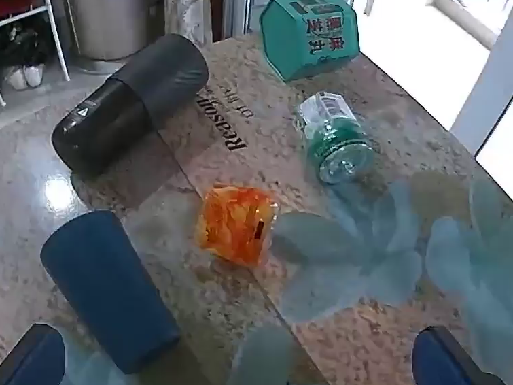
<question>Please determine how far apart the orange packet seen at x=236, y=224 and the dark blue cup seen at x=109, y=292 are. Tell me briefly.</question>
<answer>The distance is about 10.9 cm.</answer>
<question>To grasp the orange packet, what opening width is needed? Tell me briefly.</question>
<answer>5.5 cm wide.</answer>
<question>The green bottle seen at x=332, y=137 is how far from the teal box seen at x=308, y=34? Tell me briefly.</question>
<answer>approx 14.2 cm</answer>
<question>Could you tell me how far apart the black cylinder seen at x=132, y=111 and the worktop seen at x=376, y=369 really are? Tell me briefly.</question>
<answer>About 32.2 cm apart.</answer>
